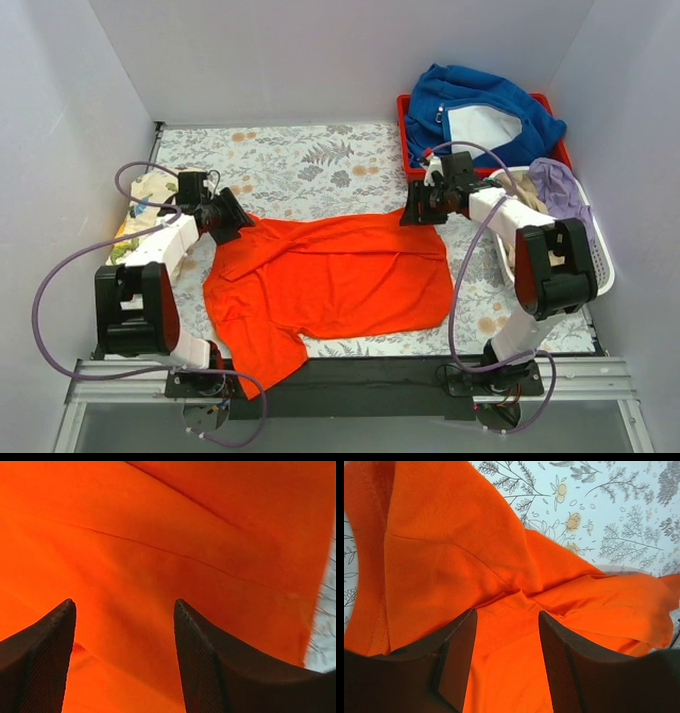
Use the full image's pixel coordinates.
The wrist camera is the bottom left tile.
Q: What is the projected distance from the fingertips to the orange cloth @ x=111, y=511 along the approach direction, in cm? Return JSON.
A: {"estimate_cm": 5.9}
Q: What's the lateral misalignment of the orange cloth @ x=111, y=511 relative to the jaws, in cm? Return JSON. Positive means right.
A: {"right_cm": -0.8}
